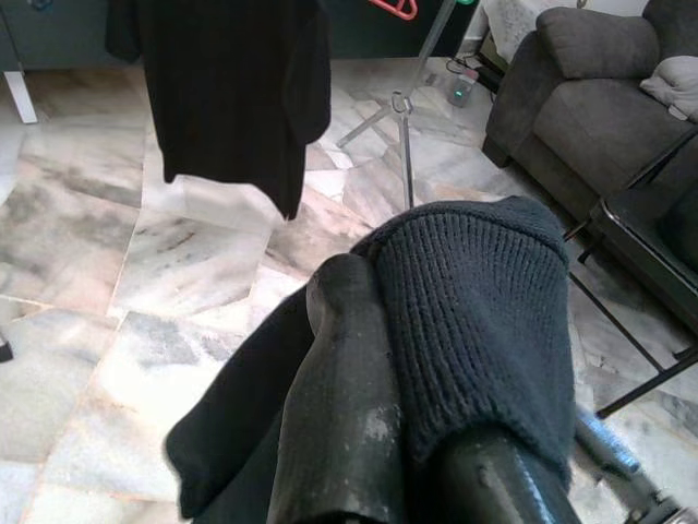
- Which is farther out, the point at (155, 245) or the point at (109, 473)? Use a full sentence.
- In this photo, of the point at (155, 245) and the point at (109, 473), the more distant one is the point at (155, 245).
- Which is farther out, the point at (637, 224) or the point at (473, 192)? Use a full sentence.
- In this photo, of the point at (637, 224) and the point at (473, 192), the more distant one is the point at (473, 192).
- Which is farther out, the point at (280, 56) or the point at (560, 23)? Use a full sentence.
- In this photo, of the point at (280, 56) and the point at (560, 23), the more distant one is the point at (560, 23).
